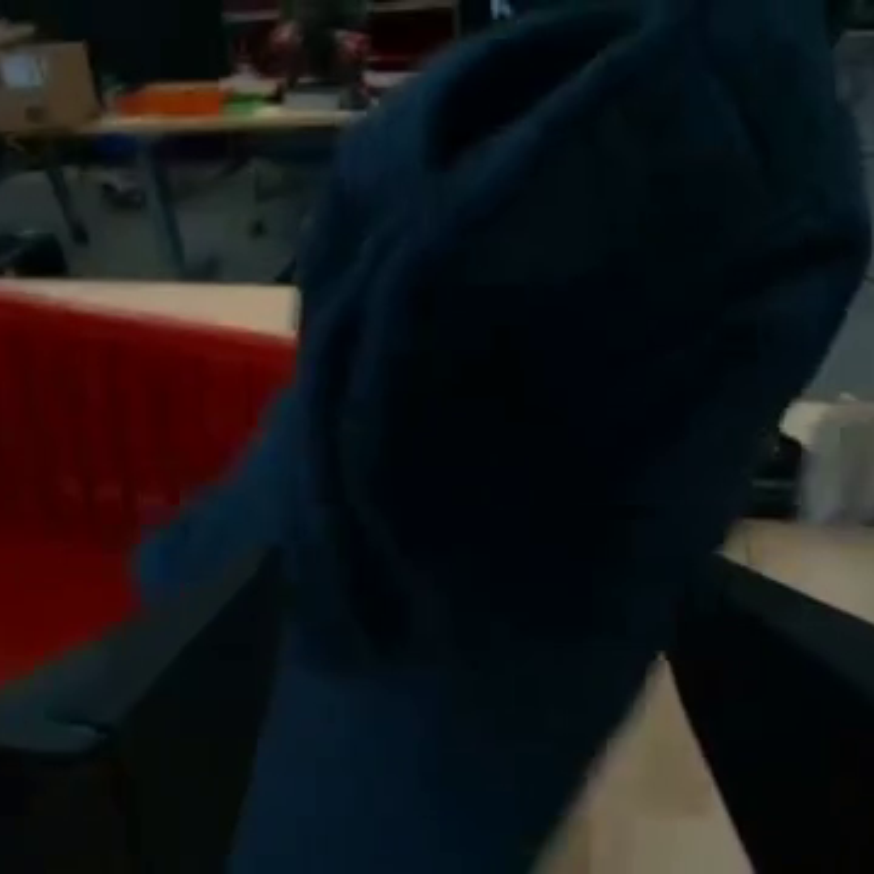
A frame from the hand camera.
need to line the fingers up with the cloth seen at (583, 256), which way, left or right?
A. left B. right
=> B
